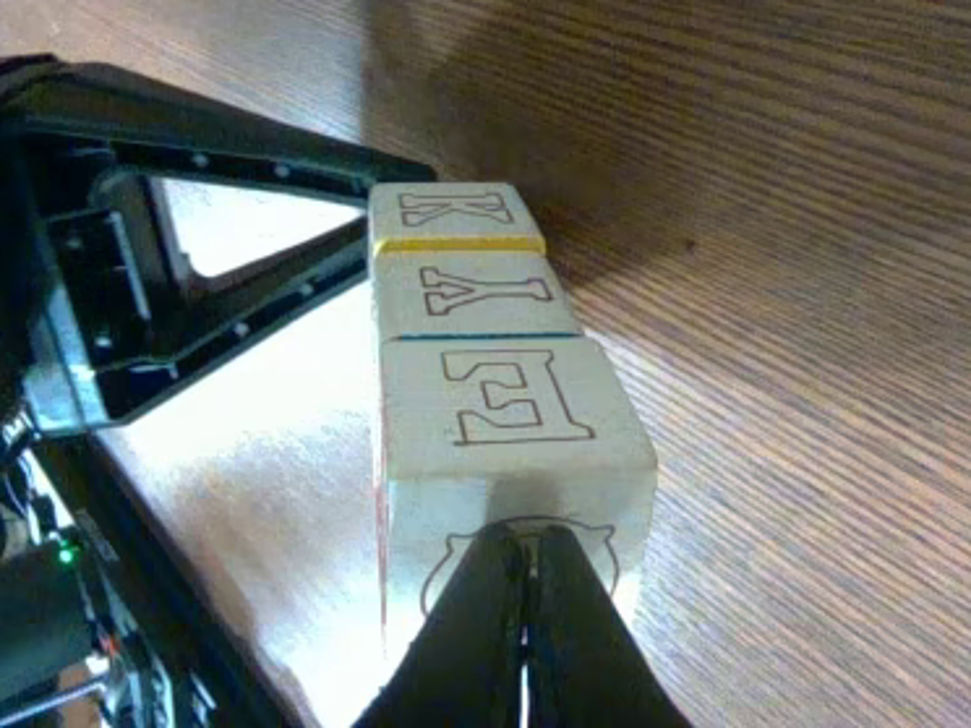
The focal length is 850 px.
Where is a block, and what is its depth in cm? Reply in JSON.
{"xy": [450, 293], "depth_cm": 12.6}
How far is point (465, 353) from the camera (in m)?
0.11
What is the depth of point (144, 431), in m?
0.42
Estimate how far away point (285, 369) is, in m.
0.28
